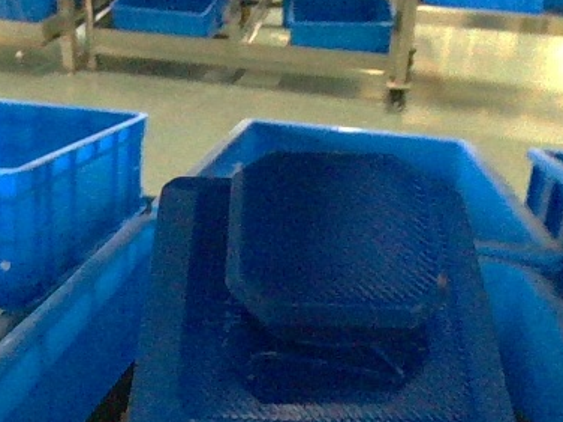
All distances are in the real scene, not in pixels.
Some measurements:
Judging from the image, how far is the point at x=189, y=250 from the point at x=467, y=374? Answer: 0.036 m
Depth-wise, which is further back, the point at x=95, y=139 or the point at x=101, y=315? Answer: The point at x=95, y=139
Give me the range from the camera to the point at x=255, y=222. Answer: 0.071 m
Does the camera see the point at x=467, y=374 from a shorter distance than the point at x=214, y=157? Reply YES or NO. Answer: YES
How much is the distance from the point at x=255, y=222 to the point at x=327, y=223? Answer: 0.008 m
